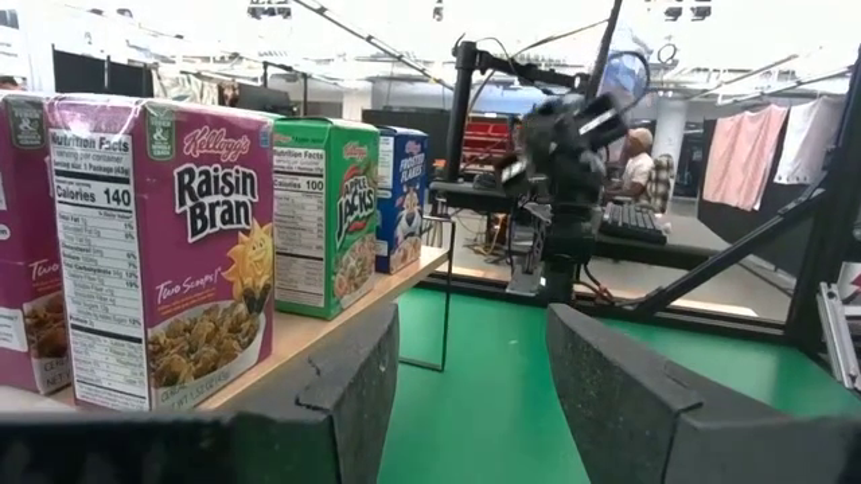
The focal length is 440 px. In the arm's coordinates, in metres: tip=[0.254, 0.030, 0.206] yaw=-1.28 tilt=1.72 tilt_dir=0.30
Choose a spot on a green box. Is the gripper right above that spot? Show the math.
Green box: at (324, 217)
Going straight down, the gripper lands: below the image
Offset right in the image ≈ -0.075 m
Offset up in the image ≈ 0.153 m
Image right, in the arm's axes = (cos(yaw), sin(yaw)) = (cos(-1.28), sin(-1.28)) = (0.287, -0.958)
Image up, in the arm's axes = (-sin(yaw), cos(yaw)) = (0.958, 0.287)
Move = offset right × image right + offset up × image up = -0.075 × (0.287, -0.958) + 0.153 × (0.958, 0.287) = (0.125, 0.116) m
New position = tip + move = (0.254, 0.030) + (0.125, 0.116) = (0.379, 0.146) m
Length of the move = √(0.125² + 0.116²) = 0.171 m
Lined up (within 0.02 m)? 0.171 ≥ 0.02, so no
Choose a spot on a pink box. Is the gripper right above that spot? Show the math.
Pink box: at (168, 256)
Going straight down, the gripper lands: below the image
Offset right in the image ≈ -0.107 m
Offset up in the image ≈ 0.050 m
Image right, in the arm's axes = (cos(yaw), sin(yaw)) = (cos(-1.28), sin(-1.28)) = (0.287, -0.958)
Image up, in the arm's axes = (-sin(yaw), cos(yaw)) = (0.958, 0.287)
Move = offset right × image right + offset up × image up = -0.107 × (0.287, -0.958) + 0.050 × (0.958, 0.287) = (0.017, 0.117) m
New position = tip + move = (0.254, 0.030) + (0.017, 0.117) = (0.271, 0.147) m
Length of the move = √(0.017² + 0.117²) = 0.118 m
Lined up (within 0.02 m)? 0.118 ≥ 0.02, so no
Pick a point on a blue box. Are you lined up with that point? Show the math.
Blue box: at (401, 190)
Going straight down, the gripper lands: below the image
Offset right in the image ≈ -0.040 m
Offset up in the image ≈ 0.270 m
Image right, in the arm's axes = (cos(yaw), sin(yaw)) = (cos(-1.28), sin(-1.28)) = (0.287, -0.958)
Image up, in the arm's axes = (-sin(yaw), cos(yaw)) = (0.958, 0.287)
Move = offset right × image right + offset up × image up = -0.040 × (0.287, -0.958) + 0.270 × (0.958, 0.287) = (0.247, 0.116) m
New position = tip + move = (0.254, 0.030) + (0.247, 0.116) = (0.501, 0.146) m
Length of the move = √(0.247² + 0.116²) = 0.273 m
Lined up (within 0.02 m)? 0.273 ≥ 0.02, so no
